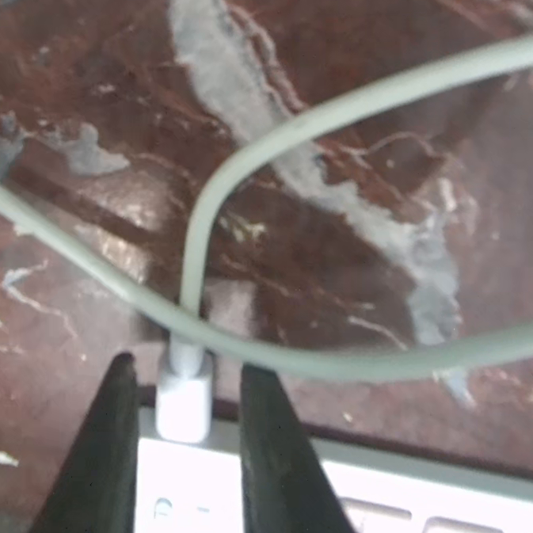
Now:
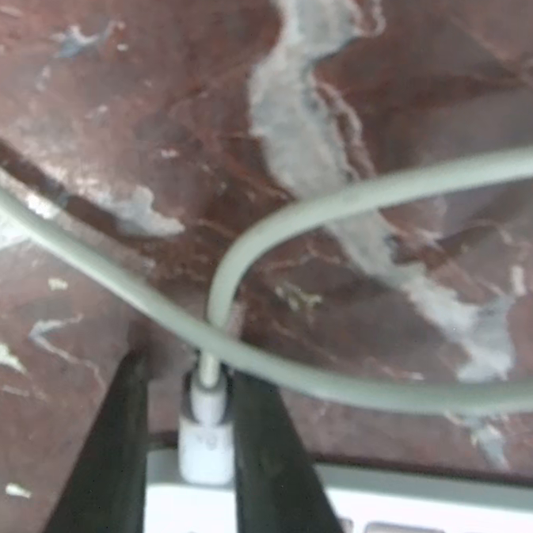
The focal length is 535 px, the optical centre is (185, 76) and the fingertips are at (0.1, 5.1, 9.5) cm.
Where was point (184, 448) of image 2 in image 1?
[160, 403]
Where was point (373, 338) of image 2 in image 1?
[319, 267]
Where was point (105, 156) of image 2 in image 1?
[51, 96]
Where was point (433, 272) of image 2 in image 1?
[365, 191]
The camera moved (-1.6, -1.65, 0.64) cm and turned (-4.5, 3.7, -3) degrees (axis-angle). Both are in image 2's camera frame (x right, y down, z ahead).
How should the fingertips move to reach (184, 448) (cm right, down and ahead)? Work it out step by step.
In image 1: (160, 403)
Lens distortion: small
Without the rotation = (160, 403) rotated by (4.5, -3.7, 3) degrees = (112, 347)
Disparity in y = 347 - 448 = -101 px
Pixels from centre = 347 - 76 = 271 px
Depth = (focal length * move down - pixels from centre * move ahead) / disparity = (535 * (-1.65) - 271 * 0.64) / (-101) = (-882.75 - 173.44) / (-101) = -1056.19 / (-101) = 10.5 cm
Right of the camera: about 0.0 cm
Down from the camera: about 6.8 cm
From the fingertips = (right, down, depth) - fingertips = (0.0, 6.8, 10.5) - (0.1, 5.1, 9.5) = (-0.1, 1.7, 1.0) cm
Would closing now pinch that exact spot? no
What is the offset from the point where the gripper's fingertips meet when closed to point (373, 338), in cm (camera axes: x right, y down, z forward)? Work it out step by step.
In image 1: (319, 267)
Lens distortion: small
Without the rotation = (319, 267) rotated by (4.5, -3.7, 3) degrees = (271, 224)
Disparity in y = 224 - 338 = -114 px
Pixels from centre = 224 - 76 = 148 px
Depth = (focal length * move down - pixels from centre * move ahead) / disparity = (535 * (-1.65) - 148 * 0.64) / (-114) = (-882.75 - 94.72) / (-114) = -977.47 / (-114) = 8.6 cm
Right of the camera: about 3.0 cm
Down from the camera: about 3.9 cm
From the fingertips = (right, down, depth) - fingertips = (3.0, 3.9, 8.6) - (0.1, 5.1, 9.5) = (2.9, -1.2, -0.9) cm
Would closing now pinch that exact spot? maybe
